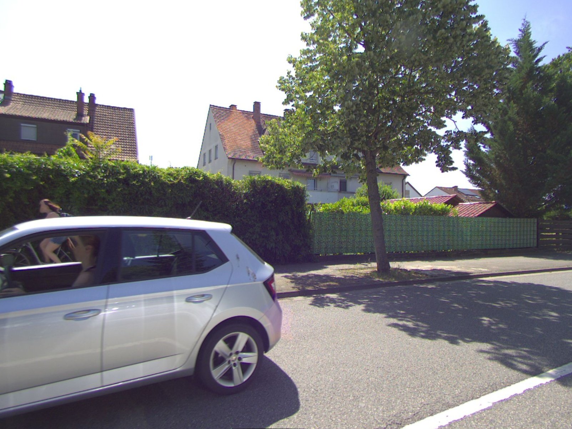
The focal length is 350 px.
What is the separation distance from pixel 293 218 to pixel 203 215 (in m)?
2.98

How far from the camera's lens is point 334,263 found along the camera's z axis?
40.6 feet

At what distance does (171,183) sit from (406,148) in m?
6.62

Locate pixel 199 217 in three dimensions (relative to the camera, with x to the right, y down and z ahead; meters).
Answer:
(-2.39, 0.09, 9.60)

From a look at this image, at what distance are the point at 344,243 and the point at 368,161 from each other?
13.0 feet

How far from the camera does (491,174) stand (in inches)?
732

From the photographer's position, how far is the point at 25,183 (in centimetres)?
757

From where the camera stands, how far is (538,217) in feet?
62.8

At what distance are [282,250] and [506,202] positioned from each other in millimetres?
18626

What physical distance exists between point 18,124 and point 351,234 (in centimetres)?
2619

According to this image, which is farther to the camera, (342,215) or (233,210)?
(342,215)

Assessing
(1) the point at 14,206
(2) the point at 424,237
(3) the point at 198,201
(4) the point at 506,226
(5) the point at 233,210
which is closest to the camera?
(1) the point at 14,206

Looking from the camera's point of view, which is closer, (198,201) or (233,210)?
(198,201)

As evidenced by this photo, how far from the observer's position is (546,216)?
21.5 m

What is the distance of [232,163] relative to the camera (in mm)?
30411

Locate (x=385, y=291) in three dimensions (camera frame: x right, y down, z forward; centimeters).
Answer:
(215, 162, 776)

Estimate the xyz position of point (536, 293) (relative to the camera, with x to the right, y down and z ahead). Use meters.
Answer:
(5.40, 1.64, 7.84)

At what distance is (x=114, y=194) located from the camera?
8.42 m

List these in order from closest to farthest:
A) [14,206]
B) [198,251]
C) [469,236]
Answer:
[198,251]
[14,206]
[469,236]

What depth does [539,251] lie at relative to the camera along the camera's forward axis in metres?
18.3

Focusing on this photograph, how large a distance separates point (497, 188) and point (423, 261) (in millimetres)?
7720

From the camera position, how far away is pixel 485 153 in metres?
17.8

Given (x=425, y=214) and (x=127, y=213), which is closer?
(x=127, y=213)
